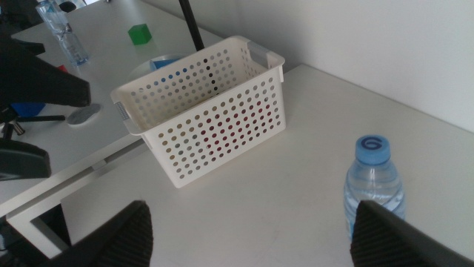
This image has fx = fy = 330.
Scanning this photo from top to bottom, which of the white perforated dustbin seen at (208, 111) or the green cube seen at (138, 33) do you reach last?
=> The white perforated dustbin
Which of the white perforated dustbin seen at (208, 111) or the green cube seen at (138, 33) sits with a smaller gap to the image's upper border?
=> The green cube
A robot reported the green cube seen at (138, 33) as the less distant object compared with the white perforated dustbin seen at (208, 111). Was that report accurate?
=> No
